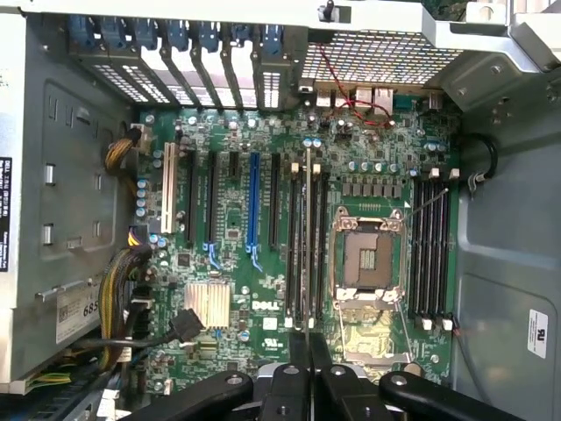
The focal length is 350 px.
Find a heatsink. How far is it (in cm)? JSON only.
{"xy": [207, 298], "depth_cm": 33.7}
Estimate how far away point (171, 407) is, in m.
0.080
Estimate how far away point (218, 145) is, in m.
0.344
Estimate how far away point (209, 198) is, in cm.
33.4
